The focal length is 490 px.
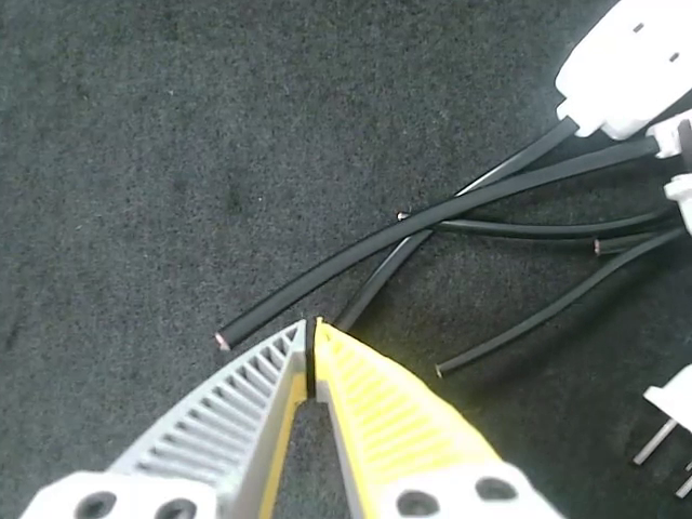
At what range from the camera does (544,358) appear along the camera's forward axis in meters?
0.138

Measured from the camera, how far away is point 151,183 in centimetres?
16.0

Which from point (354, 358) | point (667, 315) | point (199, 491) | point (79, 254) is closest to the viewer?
point (199, 491)

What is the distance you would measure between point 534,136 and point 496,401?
3.09 inches

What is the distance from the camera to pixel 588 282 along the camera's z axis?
139 mm

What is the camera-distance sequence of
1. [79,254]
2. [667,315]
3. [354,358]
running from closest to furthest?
[354,358], [667,315], [79,254]

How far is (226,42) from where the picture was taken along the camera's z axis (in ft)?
0.539

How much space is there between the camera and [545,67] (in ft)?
0.496

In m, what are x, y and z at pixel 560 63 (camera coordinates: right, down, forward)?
(0.069, -0.058, 0.151)

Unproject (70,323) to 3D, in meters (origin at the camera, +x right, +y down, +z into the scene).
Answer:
(-0.083, 0.022, 0.156)

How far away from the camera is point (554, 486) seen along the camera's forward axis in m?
0.133

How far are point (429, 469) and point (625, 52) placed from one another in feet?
0.372

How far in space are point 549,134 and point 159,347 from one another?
13.1cm

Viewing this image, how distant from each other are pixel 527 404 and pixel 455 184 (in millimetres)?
66

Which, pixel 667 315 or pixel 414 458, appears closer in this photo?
pixel 414 458

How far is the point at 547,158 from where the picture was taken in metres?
0.146

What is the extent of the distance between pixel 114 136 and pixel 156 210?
0.098ft

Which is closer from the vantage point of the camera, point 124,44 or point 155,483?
point 155,483

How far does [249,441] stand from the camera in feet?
0.283

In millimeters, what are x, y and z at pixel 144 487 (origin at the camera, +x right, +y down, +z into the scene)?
(-28, 34, 73)

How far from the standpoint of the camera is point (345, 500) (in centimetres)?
13.9

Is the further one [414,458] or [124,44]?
[124,44]

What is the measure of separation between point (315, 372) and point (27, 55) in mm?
151
